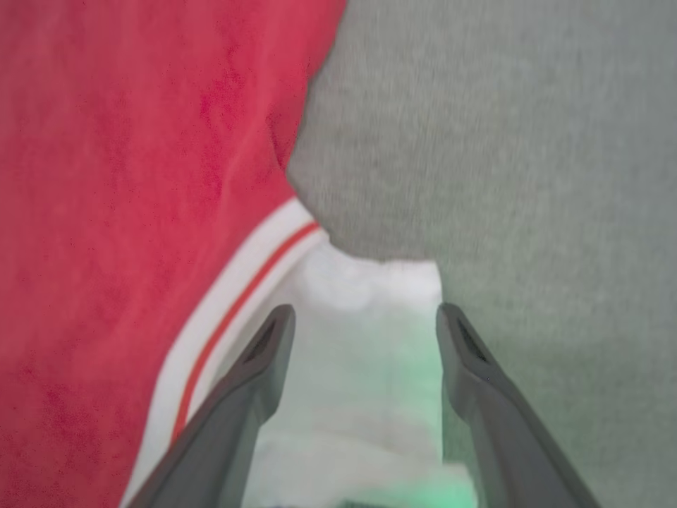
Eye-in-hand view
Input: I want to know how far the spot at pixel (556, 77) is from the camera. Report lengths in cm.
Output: Roughly 14.0cm
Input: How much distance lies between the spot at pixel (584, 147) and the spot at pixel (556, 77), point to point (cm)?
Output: Roughly 3.2cm
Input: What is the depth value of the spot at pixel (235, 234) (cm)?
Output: Roughly 13.5cm
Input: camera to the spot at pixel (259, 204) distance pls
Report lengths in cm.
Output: Roughly 13.7cm
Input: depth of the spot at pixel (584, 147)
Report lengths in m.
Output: Roughly 0.135m
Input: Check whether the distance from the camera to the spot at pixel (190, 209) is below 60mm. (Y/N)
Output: N
